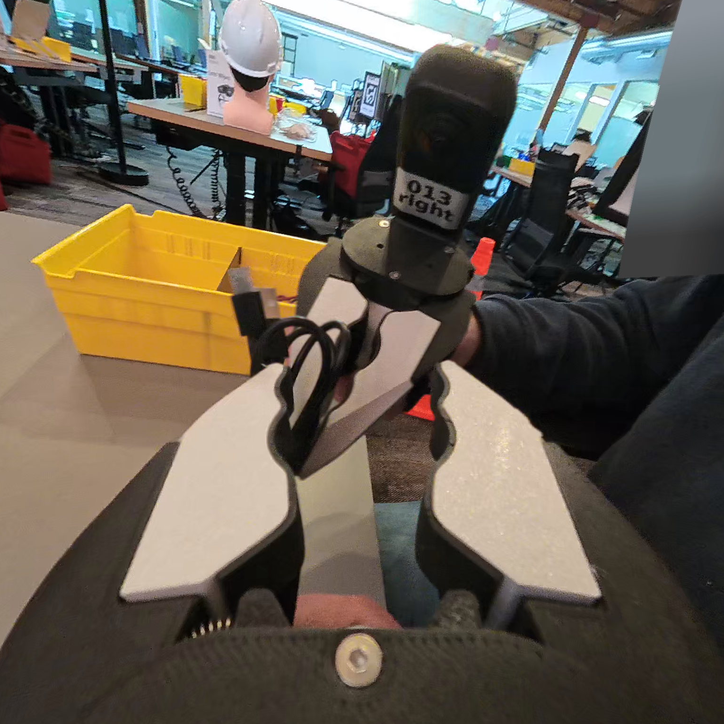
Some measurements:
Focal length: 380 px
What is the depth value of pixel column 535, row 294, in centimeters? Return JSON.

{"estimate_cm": 265.4}

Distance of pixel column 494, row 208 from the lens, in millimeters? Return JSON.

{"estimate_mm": 4405}

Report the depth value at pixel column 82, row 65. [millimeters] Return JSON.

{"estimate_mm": 3089}

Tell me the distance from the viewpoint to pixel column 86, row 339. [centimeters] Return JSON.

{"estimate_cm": 39.1}

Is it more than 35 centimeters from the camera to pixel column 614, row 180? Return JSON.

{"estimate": true}

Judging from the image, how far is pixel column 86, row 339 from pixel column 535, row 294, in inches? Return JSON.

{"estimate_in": 107.3}

